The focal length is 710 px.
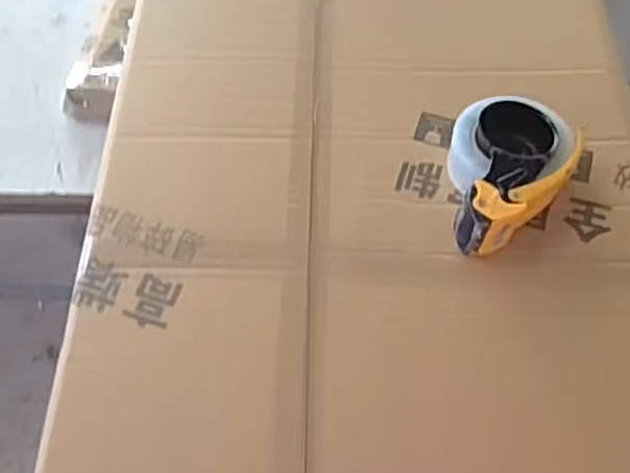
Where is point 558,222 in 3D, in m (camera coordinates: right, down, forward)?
(0.242, -0.013, 0.704)

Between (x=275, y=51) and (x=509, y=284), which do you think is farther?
(x=275, y=51)

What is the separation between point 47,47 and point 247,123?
434 mm

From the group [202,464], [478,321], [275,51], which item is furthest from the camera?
[275,51]

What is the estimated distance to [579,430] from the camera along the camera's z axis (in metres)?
0.625

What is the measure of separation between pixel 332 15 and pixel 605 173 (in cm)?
37.2

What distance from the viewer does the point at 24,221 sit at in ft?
5.329

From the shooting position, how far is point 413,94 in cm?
79.3

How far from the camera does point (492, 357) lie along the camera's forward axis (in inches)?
25.95

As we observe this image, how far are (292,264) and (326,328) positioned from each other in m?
0.074

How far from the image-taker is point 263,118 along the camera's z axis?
774 mm

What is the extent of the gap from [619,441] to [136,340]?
0.433m

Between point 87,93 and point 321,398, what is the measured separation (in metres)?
0.528

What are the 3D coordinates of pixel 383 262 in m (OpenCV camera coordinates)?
(0.066, 0.025, 0.685)

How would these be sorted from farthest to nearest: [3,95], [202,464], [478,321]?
1. [3,95]
2. [478,321]
3. [202,464]

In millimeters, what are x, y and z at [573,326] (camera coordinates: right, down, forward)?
(242, 84, 662)

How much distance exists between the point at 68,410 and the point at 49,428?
21mm

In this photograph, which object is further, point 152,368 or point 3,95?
point 3,95

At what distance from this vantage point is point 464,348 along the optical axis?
66.1 centimetres

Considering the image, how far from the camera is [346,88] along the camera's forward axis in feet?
2.636

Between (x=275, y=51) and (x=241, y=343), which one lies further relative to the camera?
(x=275, y=51)

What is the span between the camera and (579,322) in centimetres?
66.2

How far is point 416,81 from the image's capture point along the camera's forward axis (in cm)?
80.2
